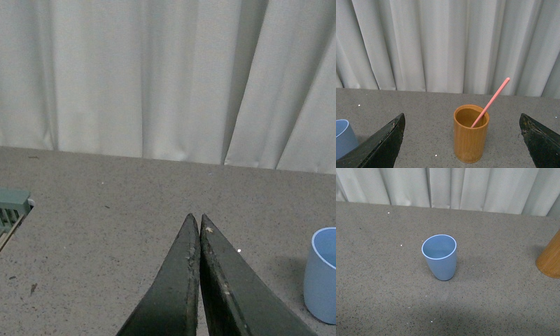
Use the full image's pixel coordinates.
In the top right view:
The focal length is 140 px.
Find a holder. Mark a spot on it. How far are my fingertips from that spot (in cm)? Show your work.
Where the fingertips would meet: at (458, 117), depth ~ 10.0 cm
Holder: at (471, 137), depth ~ 30.6 cm
Forward = object depth - fingertip depth = 30.6 - 10.0 = 20.6 cm
Right of the fingertips ~ 4.3 cm
Down from the fingertips ~ 9.1 cm
Straight-line distance = sqrt(forward**2 + right**2 + down**2) = sqrt(20.6**2 + 4.3**2 + 9.1**2) = 22.9 cm
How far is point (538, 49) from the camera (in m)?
0.558
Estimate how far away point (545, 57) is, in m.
0.549
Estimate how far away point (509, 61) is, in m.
0.584
